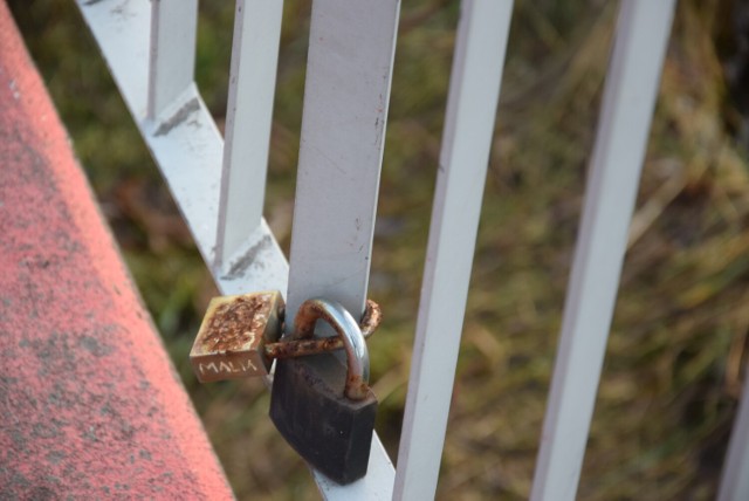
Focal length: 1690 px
- grip width for the black padlock @ (327, 397): 1.4 inches.
- the brass padlock @ (255, 337) major axis length: 2.5 inches.
- the rusty shackle loop @ (344, 335) width (real): 0.9 inches.
- Euclidean the black padlock @ (327, 397)–the rusty shackle loop @ (344, 335): 1.1 inches.
- the black padlock @ (327, 397) depth: 22.0 inches.
- the rusty shackle loop @ (344, 335) actual length: 1.4 inches.
